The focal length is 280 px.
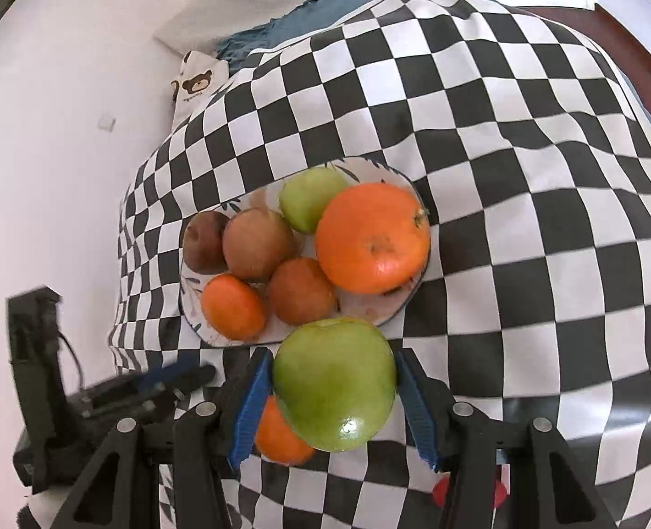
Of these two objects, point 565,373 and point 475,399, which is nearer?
point 565,373

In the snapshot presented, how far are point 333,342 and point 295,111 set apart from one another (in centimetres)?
24.5

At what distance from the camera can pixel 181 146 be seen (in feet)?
1.038

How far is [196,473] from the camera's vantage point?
45 mm

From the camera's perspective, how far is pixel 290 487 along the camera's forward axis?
193 millimetres

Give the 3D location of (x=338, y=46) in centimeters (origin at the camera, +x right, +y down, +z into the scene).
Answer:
(1.1, -22.2, 22.4)

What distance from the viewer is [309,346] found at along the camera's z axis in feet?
0.349

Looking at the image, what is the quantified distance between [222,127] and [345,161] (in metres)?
0.156

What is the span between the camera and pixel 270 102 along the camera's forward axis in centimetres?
26.2

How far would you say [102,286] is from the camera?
2.699ft

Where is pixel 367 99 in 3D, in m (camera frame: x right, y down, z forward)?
(0.038, -0.157, 0.232)

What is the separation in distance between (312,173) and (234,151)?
125 mm

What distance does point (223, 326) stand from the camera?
0.232m

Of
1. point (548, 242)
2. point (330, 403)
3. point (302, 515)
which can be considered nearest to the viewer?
point (330, 403)

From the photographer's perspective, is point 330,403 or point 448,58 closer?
point 330,403

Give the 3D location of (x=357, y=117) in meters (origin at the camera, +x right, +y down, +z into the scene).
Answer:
(0.030, -0.140, 0.242)

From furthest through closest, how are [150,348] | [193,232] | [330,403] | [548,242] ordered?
[150,348]
[193,232]
[548,242]
[330,403]

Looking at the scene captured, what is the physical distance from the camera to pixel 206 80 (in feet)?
3.401

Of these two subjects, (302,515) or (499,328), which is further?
(302,515)

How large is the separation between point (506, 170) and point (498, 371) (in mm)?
138

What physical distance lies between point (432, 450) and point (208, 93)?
4.546ft

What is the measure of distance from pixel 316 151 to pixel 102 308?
3.361 ft

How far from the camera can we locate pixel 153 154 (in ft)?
1.189
